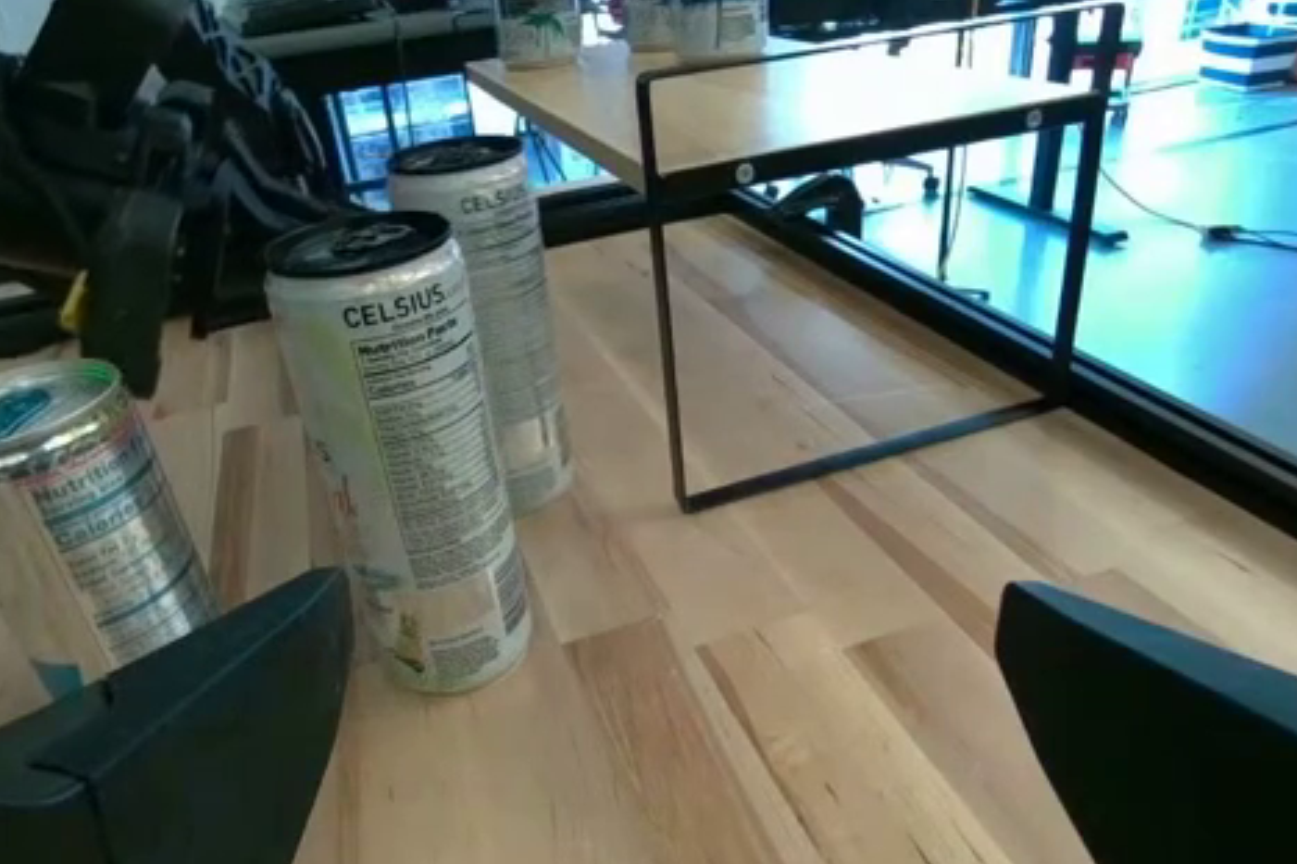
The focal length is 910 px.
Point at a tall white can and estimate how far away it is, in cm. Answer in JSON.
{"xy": [726, 4], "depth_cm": 51.2}
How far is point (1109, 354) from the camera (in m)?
2.33
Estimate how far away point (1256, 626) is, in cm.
30.5
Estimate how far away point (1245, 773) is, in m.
0.07
